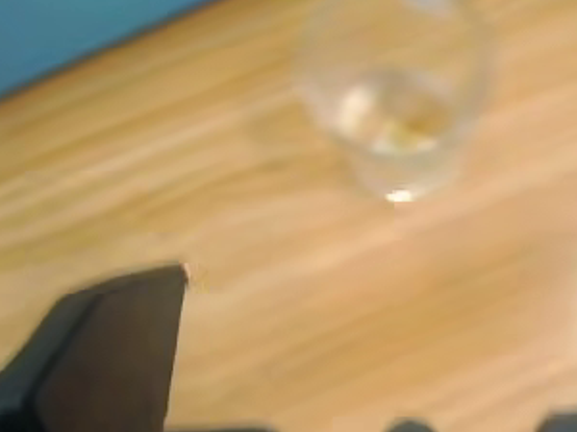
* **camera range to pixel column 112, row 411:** 9.7cm
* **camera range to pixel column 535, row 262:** 27.1cm
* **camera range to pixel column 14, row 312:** 32.7cm
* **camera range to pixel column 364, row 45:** 30.8cm
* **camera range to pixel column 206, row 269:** 30.8cm
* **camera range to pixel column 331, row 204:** 29.9cm
